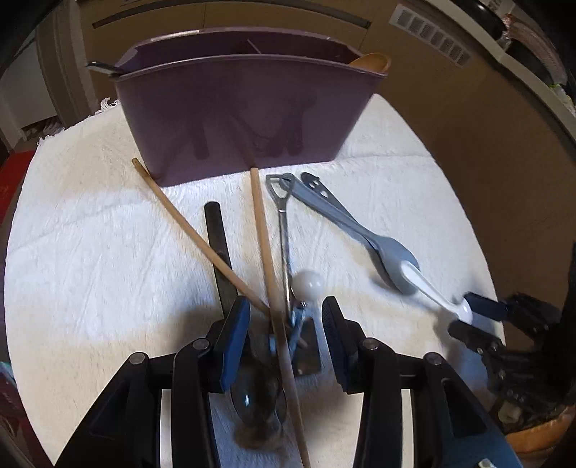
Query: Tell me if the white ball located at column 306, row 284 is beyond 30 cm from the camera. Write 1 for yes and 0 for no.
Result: 0
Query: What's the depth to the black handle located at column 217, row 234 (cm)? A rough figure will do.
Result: 15 cm
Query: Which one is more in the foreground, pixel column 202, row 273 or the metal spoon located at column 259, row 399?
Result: the metal spoon located at column 259, row 399
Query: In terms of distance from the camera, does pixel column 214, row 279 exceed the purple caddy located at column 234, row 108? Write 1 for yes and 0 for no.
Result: 1
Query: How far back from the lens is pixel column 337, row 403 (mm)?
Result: 125 mm
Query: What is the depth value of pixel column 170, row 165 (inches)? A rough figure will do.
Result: 5 in
